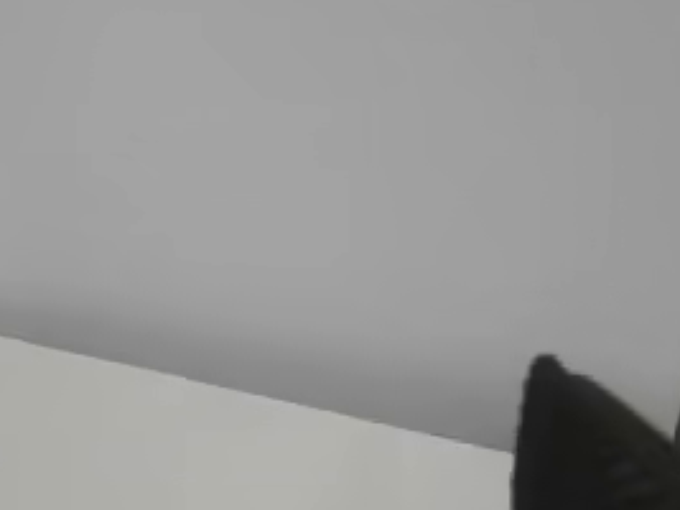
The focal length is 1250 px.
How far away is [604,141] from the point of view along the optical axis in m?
0.361

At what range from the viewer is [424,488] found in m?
0.394

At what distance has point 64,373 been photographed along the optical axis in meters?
0.430

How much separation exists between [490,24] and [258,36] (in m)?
0.069

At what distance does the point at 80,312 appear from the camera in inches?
17.70

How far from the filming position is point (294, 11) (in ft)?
1.193

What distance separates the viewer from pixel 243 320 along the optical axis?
0.432 metres

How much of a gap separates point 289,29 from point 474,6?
5.5cm

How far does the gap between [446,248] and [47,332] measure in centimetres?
15.9

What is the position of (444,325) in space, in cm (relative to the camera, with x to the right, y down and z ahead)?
(3.3, 2.2, 41.1)

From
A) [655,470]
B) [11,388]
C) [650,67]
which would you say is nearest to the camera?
[655,470]

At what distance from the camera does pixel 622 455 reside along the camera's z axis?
0.103 metres

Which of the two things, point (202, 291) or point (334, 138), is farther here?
point (202, 291)

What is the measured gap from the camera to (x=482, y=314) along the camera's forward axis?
405mm

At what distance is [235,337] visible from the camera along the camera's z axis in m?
0.437

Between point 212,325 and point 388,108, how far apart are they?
11.0 centimetres

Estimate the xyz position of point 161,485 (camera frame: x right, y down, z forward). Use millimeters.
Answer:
(-55, 71, 388)

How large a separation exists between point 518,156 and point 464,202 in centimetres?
2.3

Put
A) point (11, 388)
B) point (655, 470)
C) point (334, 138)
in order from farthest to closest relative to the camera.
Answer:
point (11, 388)
point (334, 138)
point (655, 470)

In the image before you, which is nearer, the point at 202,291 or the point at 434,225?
the point at 434,225

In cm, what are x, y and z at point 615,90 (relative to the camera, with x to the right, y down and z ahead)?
(7.5, -4.5, 35.2)
